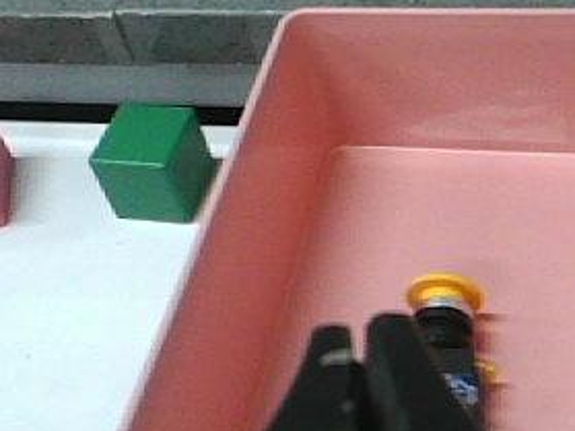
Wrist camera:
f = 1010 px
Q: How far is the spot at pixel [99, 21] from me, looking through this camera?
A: About 60.3 cm.
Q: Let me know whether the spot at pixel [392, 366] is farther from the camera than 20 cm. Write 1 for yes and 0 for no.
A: 0
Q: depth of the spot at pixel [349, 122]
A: 59.6 cm or so.
